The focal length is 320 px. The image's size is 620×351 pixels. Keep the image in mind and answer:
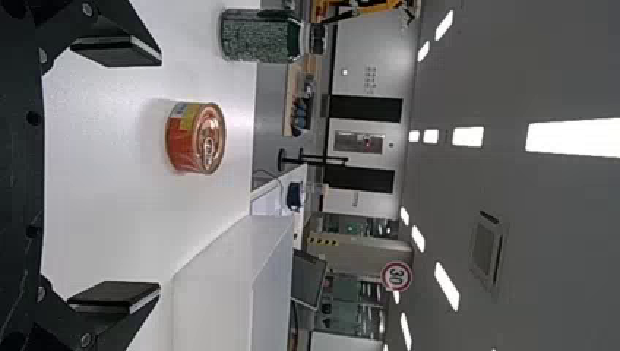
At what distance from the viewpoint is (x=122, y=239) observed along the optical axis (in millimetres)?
255

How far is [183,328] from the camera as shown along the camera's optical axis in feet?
1.139

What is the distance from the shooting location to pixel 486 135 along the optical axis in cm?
411.1

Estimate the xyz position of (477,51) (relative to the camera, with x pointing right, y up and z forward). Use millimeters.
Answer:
(2487, 1827, 4677)

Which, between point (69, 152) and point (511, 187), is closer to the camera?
point (69, 152)

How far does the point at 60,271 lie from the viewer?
0.202 m

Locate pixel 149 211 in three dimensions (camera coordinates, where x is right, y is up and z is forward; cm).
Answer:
(-14.7, -3.4, 29.0)

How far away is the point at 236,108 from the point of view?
474 mm

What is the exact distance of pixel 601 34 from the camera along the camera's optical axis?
2.415 meters

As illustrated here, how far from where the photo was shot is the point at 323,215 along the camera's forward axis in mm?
8802

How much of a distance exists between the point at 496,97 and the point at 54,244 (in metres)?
4.594

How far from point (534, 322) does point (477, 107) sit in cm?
284.6

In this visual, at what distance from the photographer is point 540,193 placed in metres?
2.892

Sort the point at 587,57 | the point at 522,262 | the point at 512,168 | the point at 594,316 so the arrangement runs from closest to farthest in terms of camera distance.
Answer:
the point at 594,316 → the point at 587,57 → the point at 522,262 → the point at 512,168

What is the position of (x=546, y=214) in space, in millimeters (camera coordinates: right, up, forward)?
(2099, -356, 2791)

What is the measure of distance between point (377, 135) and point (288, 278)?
7.939 m

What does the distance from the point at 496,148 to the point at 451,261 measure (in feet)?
6.410

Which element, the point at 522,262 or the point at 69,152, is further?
the point at 522,262

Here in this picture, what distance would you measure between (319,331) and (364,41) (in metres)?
7.533

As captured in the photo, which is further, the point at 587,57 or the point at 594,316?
the point at 587,57

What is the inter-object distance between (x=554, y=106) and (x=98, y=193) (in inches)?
140.86

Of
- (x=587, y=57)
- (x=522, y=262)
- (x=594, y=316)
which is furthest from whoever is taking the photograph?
(x=522, y=262)

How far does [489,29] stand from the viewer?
4.367 meters
